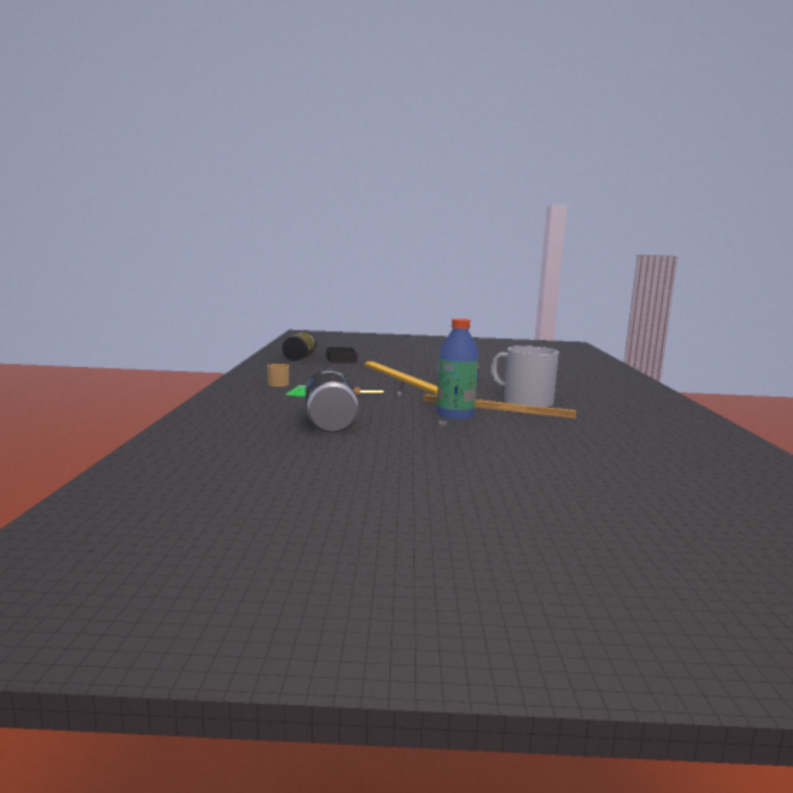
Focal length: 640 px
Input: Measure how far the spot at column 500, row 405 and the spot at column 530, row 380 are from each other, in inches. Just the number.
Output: 2.9
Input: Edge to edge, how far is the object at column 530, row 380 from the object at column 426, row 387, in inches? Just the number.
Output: 3.7
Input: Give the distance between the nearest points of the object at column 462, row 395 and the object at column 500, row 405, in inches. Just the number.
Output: 1.2
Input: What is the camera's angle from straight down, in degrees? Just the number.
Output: 77
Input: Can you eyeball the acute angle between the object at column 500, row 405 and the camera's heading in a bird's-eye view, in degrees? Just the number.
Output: 73
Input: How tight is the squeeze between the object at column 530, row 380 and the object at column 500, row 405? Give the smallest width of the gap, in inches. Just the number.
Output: 1.3
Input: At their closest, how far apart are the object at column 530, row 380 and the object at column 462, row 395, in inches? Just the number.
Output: 4.2
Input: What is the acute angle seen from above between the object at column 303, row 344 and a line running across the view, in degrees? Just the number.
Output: 82
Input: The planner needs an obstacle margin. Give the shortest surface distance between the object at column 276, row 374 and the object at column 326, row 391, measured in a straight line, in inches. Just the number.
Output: 8.0
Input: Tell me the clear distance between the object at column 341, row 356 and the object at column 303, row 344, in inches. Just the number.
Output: 1.1
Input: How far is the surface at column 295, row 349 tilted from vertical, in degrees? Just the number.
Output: 0
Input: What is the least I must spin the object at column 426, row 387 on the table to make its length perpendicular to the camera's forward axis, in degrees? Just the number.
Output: 61
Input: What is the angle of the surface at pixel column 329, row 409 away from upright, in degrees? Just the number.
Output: 0
